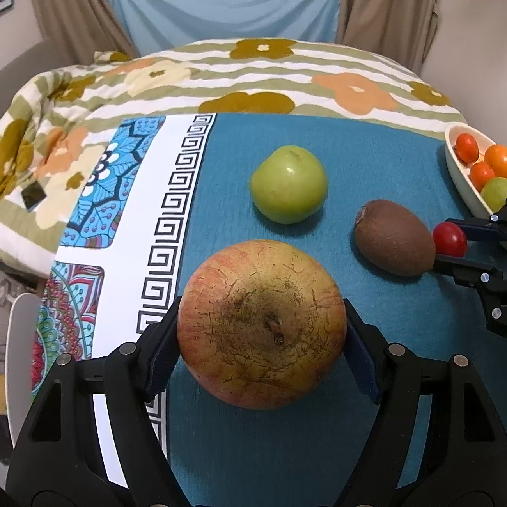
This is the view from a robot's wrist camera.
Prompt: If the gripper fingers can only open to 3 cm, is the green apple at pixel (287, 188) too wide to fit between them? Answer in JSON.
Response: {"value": true}

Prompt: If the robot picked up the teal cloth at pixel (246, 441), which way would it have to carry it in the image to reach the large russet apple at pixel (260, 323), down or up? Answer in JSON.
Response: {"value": "up"}

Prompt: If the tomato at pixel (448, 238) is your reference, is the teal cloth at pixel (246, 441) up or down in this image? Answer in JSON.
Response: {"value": "down"}

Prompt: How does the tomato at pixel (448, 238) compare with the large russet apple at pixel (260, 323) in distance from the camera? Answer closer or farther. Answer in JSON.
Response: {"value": "farther"}

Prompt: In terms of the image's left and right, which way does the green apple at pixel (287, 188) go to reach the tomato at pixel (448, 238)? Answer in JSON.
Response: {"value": "right"}

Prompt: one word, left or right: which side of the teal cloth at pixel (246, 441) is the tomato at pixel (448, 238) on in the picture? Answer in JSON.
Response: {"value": "right"}

